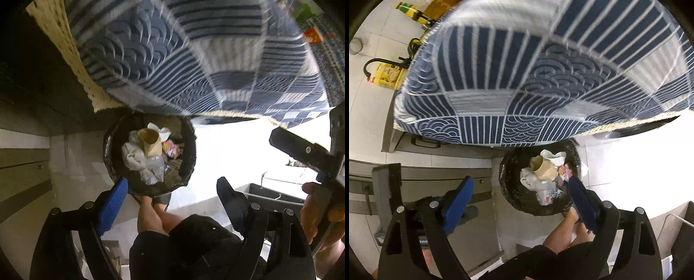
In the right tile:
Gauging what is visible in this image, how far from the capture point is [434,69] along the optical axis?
0.255ft

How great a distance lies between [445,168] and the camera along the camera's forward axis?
0.749 metres

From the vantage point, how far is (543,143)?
0.286 meters

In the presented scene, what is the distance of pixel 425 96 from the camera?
107 mm

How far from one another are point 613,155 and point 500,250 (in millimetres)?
1316

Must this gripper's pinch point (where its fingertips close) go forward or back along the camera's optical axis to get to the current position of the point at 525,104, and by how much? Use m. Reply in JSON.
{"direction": "forward", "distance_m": 0.039}

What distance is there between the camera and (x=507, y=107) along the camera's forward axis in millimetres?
174

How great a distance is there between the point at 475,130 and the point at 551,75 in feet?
0.517

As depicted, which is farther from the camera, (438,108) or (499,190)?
(499,190)

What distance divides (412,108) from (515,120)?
0.157m

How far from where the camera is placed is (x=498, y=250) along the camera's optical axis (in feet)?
3.220

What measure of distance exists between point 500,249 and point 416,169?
1107 millimetres

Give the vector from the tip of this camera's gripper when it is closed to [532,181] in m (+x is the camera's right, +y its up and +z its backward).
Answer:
(0.039, -0.085, -0.276)

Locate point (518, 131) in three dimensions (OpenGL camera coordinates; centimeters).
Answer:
(-0.3, 2.1, -23.8)

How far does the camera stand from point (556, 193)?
1.258 feet

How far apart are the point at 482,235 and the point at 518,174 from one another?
0.863 meters

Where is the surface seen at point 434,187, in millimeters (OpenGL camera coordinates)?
(-520, -275, -657)

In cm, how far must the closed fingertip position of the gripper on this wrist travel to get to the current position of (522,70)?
10.0

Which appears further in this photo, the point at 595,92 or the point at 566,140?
the point at 566,140

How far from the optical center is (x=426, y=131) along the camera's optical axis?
7.02 inches

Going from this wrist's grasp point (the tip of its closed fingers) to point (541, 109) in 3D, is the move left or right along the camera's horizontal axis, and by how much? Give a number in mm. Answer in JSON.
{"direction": "right", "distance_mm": 31}

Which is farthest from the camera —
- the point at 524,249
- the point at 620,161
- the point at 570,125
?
the point at 524,249

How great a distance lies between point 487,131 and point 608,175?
2.573ft

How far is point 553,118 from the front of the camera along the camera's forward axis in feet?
0.730

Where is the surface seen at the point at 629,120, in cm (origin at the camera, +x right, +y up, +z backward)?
(22.7, 4.7, -20.3)

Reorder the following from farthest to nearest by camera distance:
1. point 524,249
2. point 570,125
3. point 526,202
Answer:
point 524,249 > point 526,202 > point 570,125

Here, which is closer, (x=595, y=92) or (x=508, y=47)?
(x=508, y=47)
